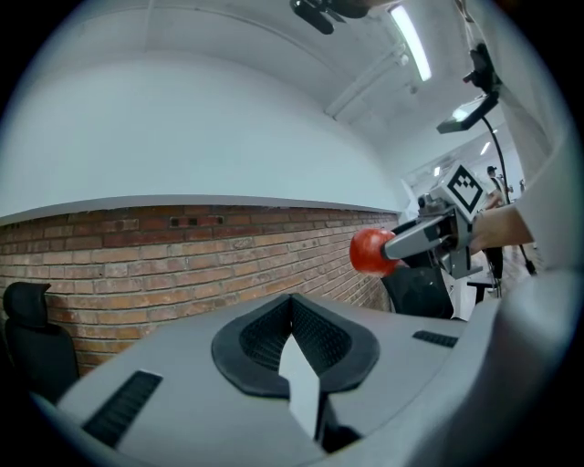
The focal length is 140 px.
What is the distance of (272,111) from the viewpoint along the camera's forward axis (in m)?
0.82

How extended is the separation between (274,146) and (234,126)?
241 mm

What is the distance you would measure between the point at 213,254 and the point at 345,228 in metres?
0.99

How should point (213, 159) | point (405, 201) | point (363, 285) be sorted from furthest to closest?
1. point (405, 201)
2. point (363, 285)
3. point (213, 159)

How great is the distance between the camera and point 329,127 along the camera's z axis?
136.6 centimetres

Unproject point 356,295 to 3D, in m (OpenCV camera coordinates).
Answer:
(0.520, 0.508, 0.979)

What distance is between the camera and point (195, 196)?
42.9 cm

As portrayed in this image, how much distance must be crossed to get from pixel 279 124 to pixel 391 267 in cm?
105.0

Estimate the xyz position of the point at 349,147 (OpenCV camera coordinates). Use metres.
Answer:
(0.750, -1.069, 1.514)

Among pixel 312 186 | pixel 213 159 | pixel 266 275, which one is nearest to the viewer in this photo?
pixel 213 159

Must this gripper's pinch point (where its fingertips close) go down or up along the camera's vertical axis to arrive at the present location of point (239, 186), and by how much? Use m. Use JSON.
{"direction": "up", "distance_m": 0.235}

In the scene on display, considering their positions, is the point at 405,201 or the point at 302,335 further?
the point at 405,201

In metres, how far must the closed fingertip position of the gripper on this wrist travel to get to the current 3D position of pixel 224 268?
0.53

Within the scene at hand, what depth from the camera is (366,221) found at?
1.42m

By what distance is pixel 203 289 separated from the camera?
1.537ft

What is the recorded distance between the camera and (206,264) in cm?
50.2

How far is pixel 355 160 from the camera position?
1.45m

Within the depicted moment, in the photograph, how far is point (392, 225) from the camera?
210.6cm

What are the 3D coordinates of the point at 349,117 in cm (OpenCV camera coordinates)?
(103.5, -203.7, 193.1)

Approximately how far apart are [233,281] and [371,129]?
3.56 m

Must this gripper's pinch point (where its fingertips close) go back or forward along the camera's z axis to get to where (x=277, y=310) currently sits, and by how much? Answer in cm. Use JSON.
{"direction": "back", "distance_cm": 1.8}

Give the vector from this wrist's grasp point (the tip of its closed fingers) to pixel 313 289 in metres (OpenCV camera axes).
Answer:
(0.124, 0.287, 0.651)

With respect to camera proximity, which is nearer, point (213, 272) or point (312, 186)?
point (213, 272)

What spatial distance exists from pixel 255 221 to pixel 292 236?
0.758 ft

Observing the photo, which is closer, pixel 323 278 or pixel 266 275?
pixel 266 275

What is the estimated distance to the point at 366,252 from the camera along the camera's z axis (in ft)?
0.56

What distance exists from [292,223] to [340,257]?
1.533ft
